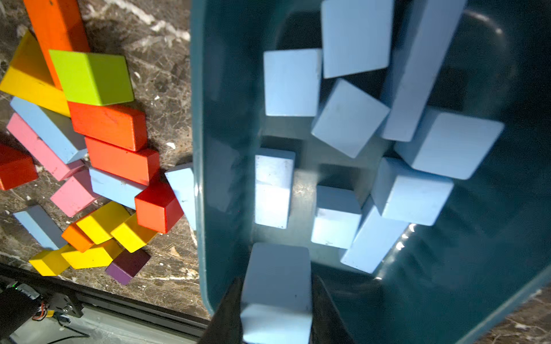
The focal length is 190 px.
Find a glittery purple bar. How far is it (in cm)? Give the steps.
Location: (129, 263)
Endpoints: (118, 255), (137, 272)
Apparent size = sqrt((137 - 118)^2 + (272 - 255)^2) = 25 px
Real size: about 2.9 cm
Distance = focal length * real size / apparent size = 190 * 2.9 / 25 = 22.0 cm
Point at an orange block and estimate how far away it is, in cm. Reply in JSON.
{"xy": [113, 123], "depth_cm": 15.7}
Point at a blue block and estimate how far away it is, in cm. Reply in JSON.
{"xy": [50, 124], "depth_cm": 17.0}
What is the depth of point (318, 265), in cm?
19.5
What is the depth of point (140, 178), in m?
0.177
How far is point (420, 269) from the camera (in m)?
0.147
